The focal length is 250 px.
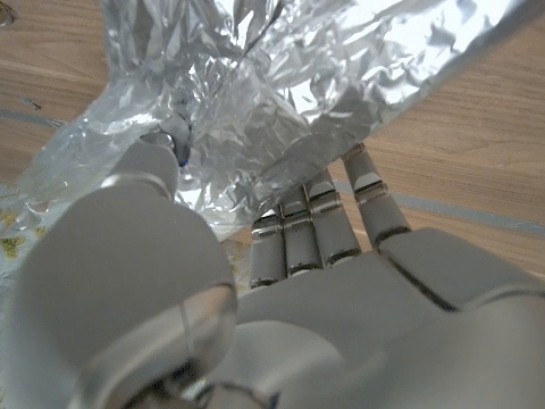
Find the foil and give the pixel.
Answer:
[253,91]

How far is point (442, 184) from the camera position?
9.73 inches

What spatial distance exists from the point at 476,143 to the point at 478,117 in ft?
0.083

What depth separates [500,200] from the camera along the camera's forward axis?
24.7 centimetres

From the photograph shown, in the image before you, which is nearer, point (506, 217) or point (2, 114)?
point (506, 217)

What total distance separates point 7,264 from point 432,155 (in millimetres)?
764

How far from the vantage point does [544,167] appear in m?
0.205

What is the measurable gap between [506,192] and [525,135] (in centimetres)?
6.9

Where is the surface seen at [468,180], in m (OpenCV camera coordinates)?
(0.179, -0.020, 0.234)

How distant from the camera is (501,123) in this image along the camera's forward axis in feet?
0.600

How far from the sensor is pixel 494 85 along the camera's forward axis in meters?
0.164

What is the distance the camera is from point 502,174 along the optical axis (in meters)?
0.219

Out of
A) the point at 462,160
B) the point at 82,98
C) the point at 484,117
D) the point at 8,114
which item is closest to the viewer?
the point at 484,117

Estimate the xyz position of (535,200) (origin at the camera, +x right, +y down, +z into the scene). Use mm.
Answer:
(242, -3, 236)

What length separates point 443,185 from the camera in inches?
9.77

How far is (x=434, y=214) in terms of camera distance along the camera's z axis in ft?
0.948

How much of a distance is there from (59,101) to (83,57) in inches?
3.66

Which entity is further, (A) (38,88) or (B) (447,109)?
(A) (38,88)
